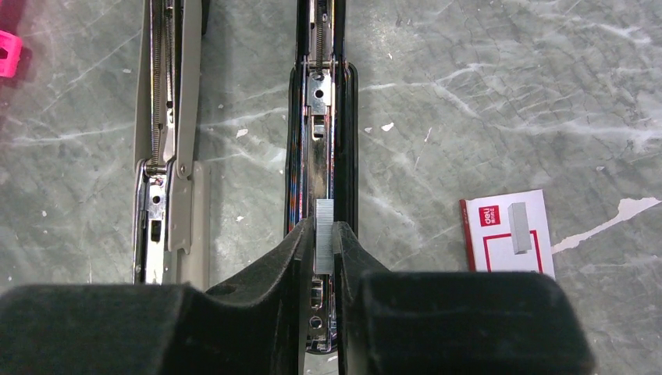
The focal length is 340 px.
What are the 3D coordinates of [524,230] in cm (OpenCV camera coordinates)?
(9.5, 2.2, 17.0)

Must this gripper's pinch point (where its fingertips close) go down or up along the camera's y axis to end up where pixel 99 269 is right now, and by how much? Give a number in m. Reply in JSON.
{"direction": "down", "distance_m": 0.030}

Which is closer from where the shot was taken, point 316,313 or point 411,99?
point 316,313

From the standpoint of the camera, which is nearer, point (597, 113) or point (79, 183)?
point (597, 113)

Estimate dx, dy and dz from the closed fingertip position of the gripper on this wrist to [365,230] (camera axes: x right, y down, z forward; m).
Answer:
(0.021, 0.006, 0.037)

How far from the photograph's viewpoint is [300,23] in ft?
0.555

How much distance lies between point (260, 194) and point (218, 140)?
40mm

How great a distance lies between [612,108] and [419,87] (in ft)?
0.337

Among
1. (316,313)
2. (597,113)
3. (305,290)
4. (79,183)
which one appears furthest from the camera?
(79,183)

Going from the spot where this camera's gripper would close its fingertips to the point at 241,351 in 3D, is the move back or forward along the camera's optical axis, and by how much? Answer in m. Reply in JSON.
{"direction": "back", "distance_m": 0.096}

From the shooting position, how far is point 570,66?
181mm

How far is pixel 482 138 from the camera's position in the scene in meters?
0.184

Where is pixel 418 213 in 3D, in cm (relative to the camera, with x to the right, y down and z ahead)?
(4.4, 1.5, 18.5)

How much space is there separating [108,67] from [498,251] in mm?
244

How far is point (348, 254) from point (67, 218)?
7.58 inches

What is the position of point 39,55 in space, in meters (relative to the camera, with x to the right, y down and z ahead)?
(-0.181, -0.079, 0.204)

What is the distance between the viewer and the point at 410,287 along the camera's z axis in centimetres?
3.3

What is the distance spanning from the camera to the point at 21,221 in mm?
202

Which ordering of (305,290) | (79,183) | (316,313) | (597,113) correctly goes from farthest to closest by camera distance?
(79,183), (597,113), (316,313), (305,290)

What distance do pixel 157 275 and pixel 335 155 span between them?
0.351 feet

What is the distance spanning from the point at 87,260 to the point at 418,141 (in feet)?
0.673

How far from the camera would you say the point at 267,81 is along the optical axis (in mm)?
193

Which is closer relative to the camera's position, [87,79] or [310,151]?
[310,151]

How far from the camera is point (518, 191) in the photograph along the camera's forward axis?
18.2 centimetres

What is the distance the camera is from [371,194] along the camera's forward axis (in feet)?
0.614

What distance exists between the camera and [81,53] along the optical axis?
0.202 meters

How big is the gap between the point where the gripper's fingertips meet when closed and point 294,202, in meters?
0.026
